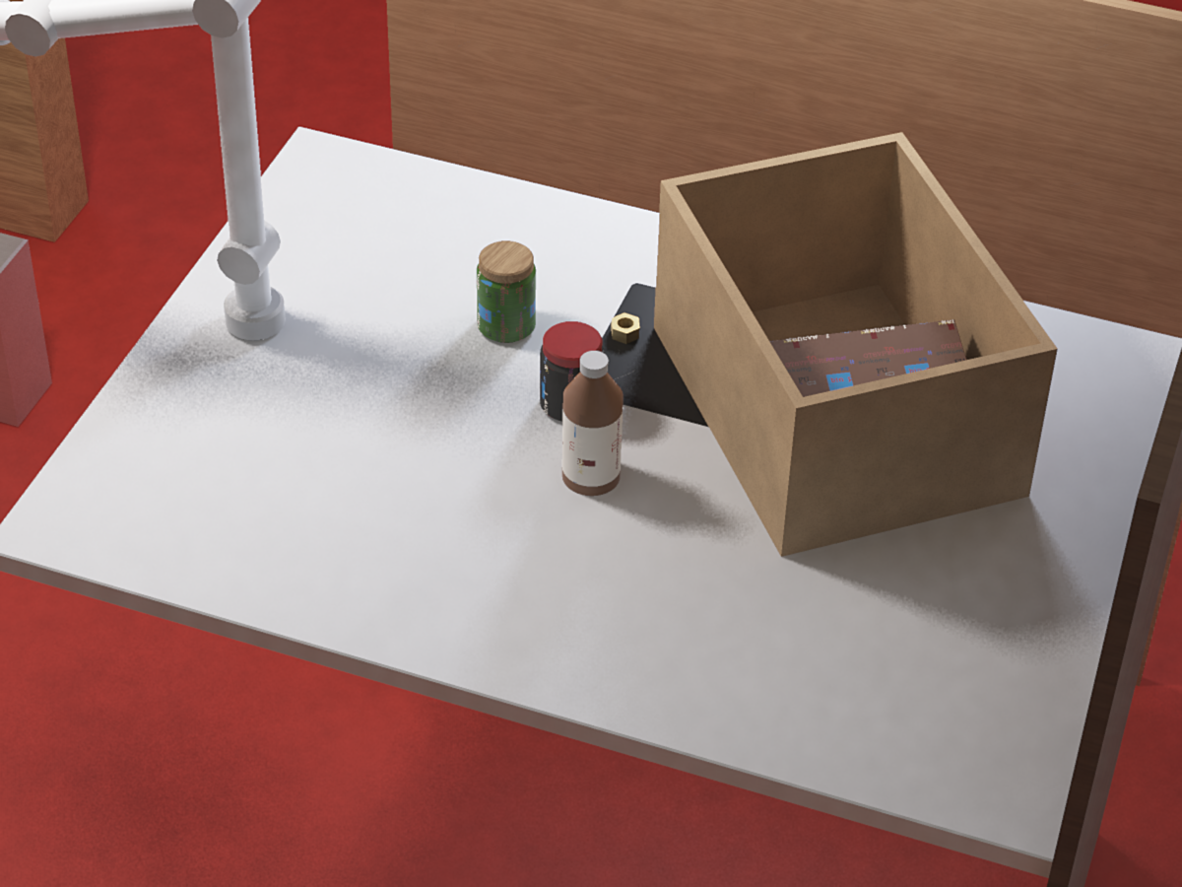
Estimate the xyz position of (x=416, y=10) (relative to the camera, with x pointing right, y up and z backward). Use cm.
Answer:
(-24.2, 59.9, -356.7)

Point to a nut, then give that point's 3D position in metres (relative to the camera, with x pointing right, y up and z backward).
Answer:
(624, 328), at (0.040, 0.136, -3.048)

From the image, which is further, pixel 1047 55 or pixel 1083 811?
pixel 1047 55

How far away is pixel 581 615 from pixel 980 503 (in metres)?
0.47

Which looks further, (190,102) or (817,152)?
(190,102)

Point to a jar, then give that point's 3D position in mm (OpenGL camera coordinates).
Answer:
(505, 292), at (-99, 175, -2990)

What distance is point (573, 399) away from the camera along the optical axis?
278.9 cm

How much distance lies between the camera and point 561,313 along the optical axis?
309.2 centimetres

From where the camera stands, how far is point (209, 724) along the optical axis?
12.622ft

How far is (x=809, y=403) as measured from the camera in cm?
265.9

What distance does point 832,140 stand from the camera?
3.46m

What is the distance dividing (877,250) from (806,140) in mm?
425

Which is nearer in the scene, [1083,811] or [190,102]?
[1083,811]

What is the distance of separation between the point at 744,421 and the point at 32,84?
6.710 feet

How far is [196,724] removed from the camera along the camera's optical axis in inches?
151.44

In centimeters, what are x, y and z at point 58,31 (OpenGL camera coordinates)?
(-57.3, 44.3, -277.2)

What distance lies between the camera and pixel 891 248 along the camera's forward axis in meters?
3.07

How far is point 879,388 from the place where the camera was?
267.7 cm

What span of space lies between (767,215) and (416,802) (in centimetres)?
118.0
